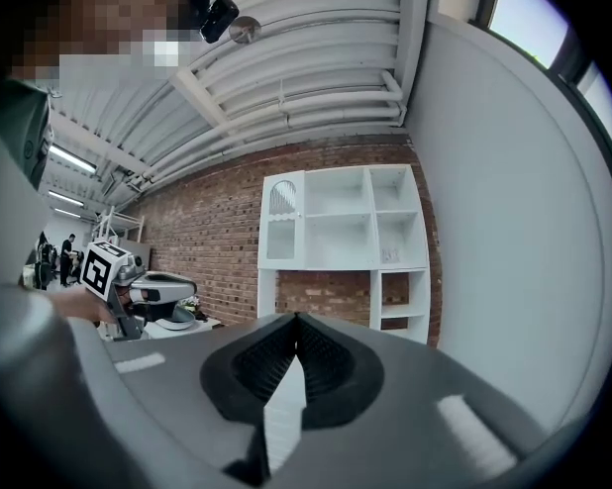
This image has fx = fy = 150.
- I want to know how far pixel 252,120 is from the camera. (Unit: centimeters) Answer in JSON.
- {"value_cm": 103.3}
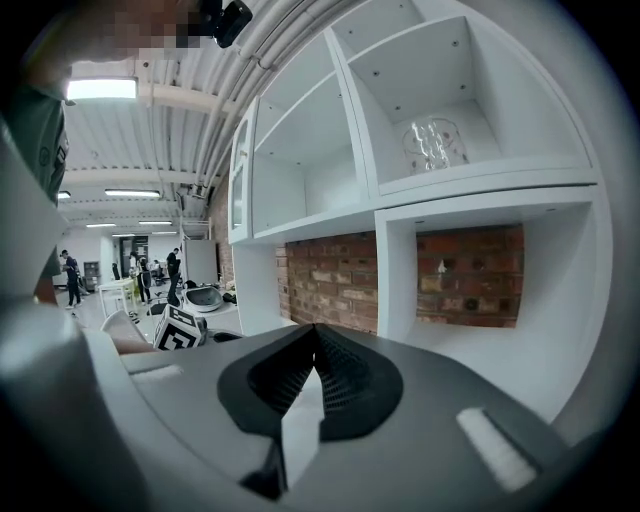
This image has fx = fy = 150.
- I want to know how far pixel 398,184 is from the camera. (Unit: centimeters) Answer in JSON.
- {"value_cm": 16.3}
